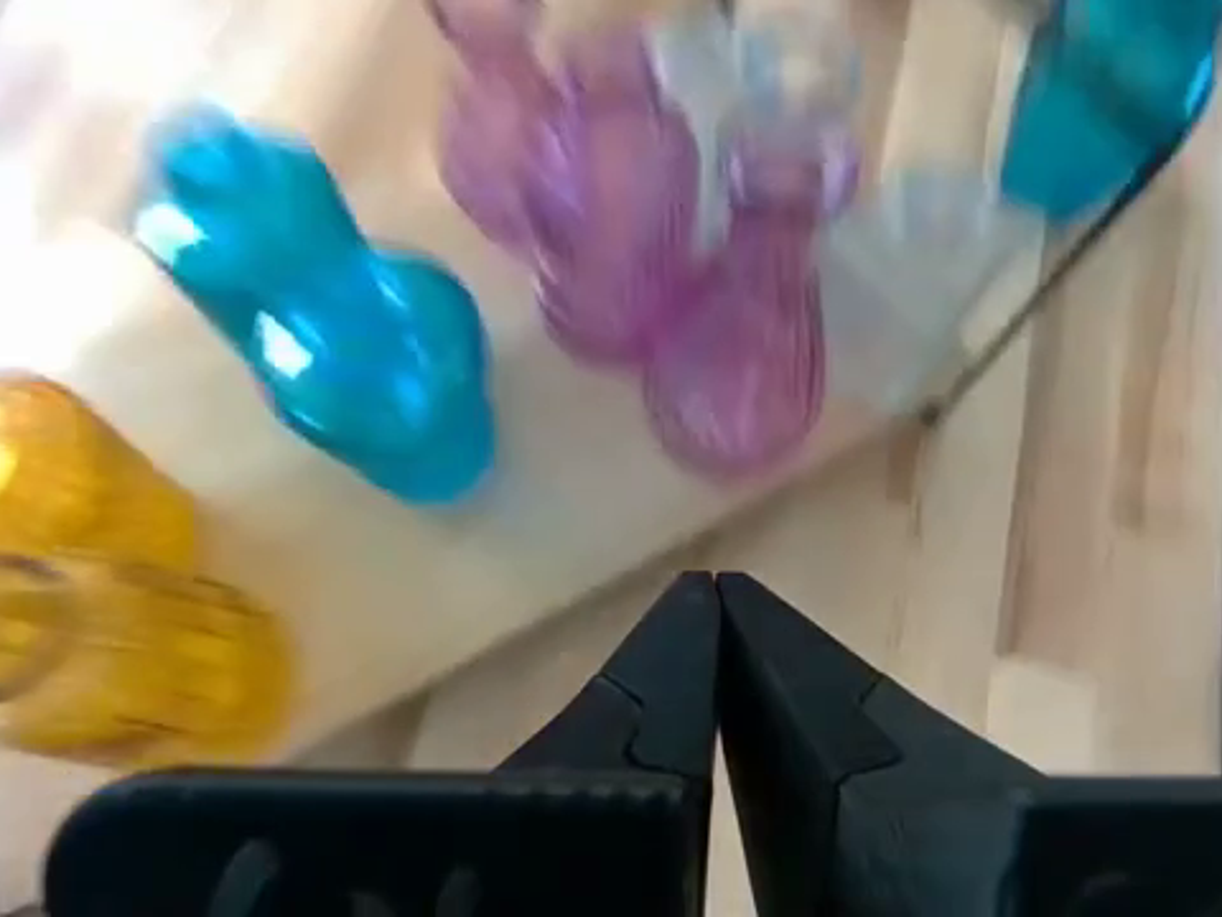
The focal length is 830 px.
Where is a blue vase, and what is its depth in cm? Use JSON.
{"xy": [1113, 92], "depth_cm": 35.1}
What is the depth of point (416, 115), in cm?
43.6
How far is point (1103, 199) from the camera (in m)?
0.414
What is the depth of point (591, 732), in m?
0.064
